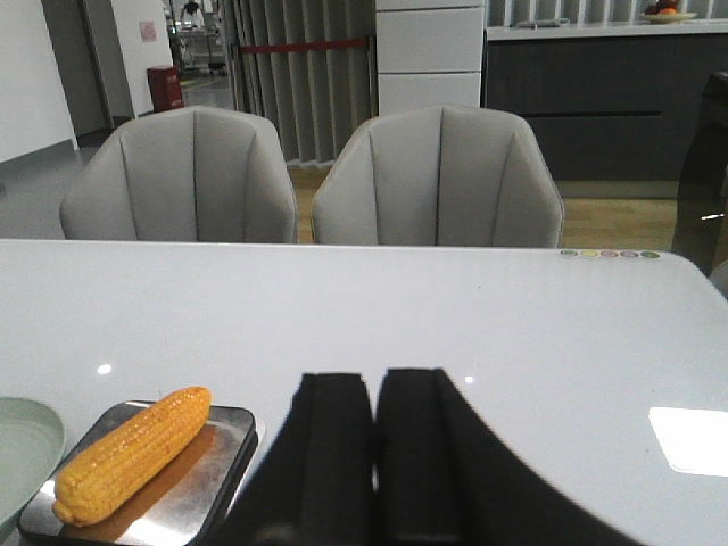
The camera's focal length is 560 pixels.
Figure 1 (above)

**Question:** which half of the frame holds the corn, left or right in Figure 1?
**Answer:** left

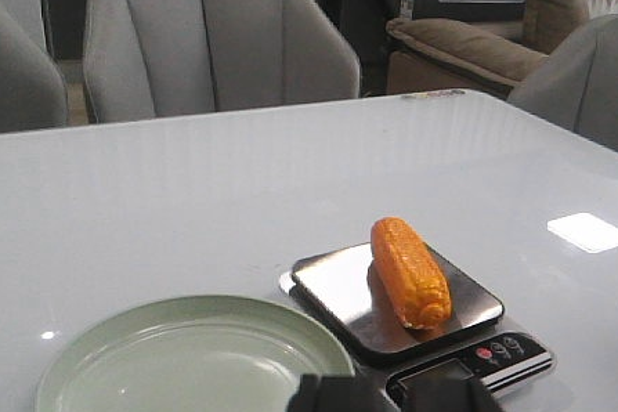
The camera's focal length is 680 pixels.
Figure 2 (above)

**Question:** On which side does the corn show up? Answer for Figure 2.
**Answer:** right

